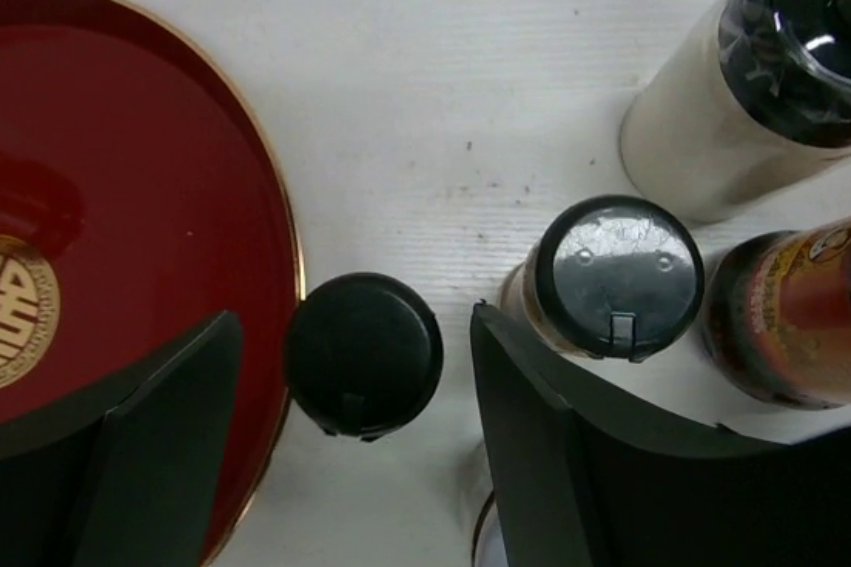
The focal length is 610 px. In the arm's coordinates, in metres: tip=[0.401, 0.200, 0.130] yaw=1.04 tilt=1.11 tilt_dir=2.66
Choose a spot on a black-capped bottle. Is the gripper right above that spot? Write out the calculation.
Black-capped bottle: pixel (364, 355)
Spot straight below the gripper: (355, 324)
Error right in the picture ≈ 0.002 m
Error up in the picture ≈ -0.007 m
Picture right, in the arm's axes = (cos(yaw), sin(yaw)) = (cos(1.04), sin(1.04)) = (0.506, 0.862)
Picture up, in the arm's axes = (-sin(yaw), cos(yaw)) = (-0.862, 0.506)
Move = error right × picture right + error up × picture up = 0.002 × (0.506, 0.862) + (-0.007) × (-0.862, 0.506) = (0.007, -0.002) m
Target = tip + move = (0.401, 0.200) + (0.007, -0.002) = (0.408, 0.198) m
Length of the move = √(0.007² + (-0.002)²) = 0.007 m
Lined up (within 0.02 m)? 0.007 < 0.02, so yes
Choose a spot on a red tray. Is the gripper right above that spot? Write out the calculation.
Red tray: pixel (110, 162)
Spot straight below the gripper: (355, 324)
Error right in the picture ≈ -0.127 m
Error up in the picture ≈ 0.086 m
Picture right, in the arm's axes = (cos(yaw), sin(yaw)) = (cos(1.04), sin(1.04)) = (0.506, 0.862)
Picture up, in the arm's axes = (-sin(yaw), cos(yaw)) = (-0.862, 0.506)
Move = error right × picture right + error up × picture up = -0.127 × (0.506, 0.862) + 0.086 × (-0.862, 0.506) = (-0.138, -0.066) m
Target = tip + move = (0.401, 0.200) + (-0.138, -0.066) = (0.263, 0.134) m
Length of the move = √((-0.138)² + (-0.066)²) = 0.153 m
Lined up (within 0.02 m)? 0.153 ≥ 0.02, so no
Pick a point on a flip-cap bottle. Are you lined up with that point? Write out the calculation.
Flip-cap bottle: pixel (618, 278)
Spot straight below the gripper: (355, 324)
Error right in the picture ≈ 0.065 m
Error up in the picture ≈ 0.010 m
Picture right, in the arm's axes = (cos(yaw), sin(yaw)) = (cos(1.04), sin(1.04)) = (0.506, 0.862)
Picture up, in the arm's axes = (-sin(yaw), cos(yaw)) = (-0.862, 0.506)
Move = error right × picture right + error up × picture up = 0.065 × (0.506, 0.862) + 0.010 × (-0.862, 0.506) = (0.024, 0.061) m
Target = tip + move = (0.401, 0.200) + (0.024, 0.061) = (0.425, 0.261) m
Length of the move = √(0.024² + 0.061²) = 0.066 m
Lined up (within 0.02 m)? 0.066 ≥ 0.02, so no
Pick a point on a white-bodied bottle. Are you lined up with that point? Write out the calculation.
White-bodied bottle: pixel (742, 85)
Spot straight below the gripper: (355, 324)
Error right in the picture ≈ 0.106 m
Error up in the picture ≈ 0.064 m
Picture right, in the arm's axes = (cos(yaw), sin(yaw)) = (cos(1.04), sin(1.04)) = (0.506, 0.862)
Picture up, in the arm's axes = (-sin(yaw), cos(yaw)) = (-0.862, 0.506)
Move = error right × picture right + error up × picture up = 0.106 × (0.506, 0.862) + 0.064 × (-0.862, 0.506) = (-0.002, 0.124) m
Target = tip + move = (0.401, 0.200) + (-0.002, 0.124) = (0.399, 0.324) m
Length of the move = √((-0.002)² + 0.124²) = 0.124 m
Lined up (within 0.02 m)? 0.124 ≥ 0.02, so no
